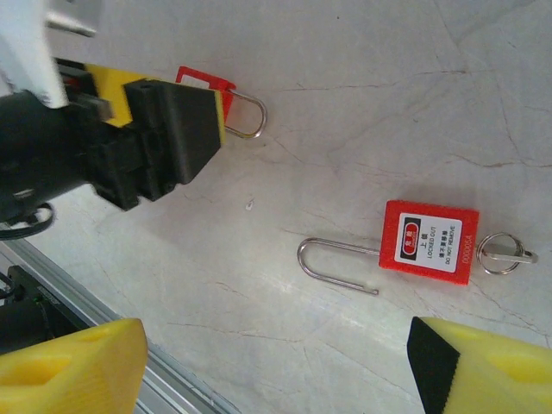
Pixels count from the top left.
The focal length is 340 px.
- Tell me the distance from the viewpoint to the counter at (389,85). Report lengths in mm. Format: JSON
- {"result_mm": 203}
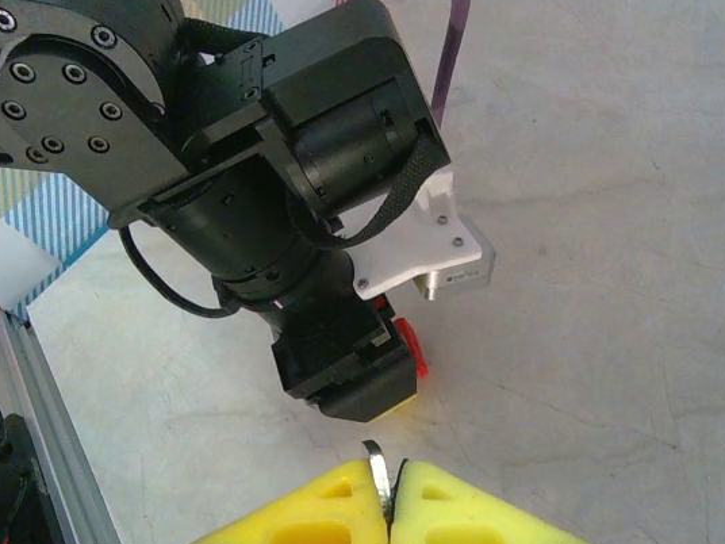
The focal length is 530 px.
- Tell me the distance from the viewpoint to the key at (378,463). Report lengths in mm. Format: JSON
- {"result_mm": 87}
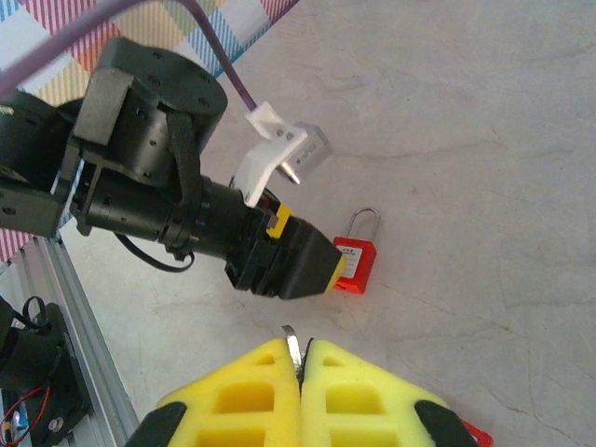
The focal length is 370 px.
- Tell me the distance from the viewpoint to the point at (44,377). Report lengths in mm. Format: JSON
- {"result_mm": 415}
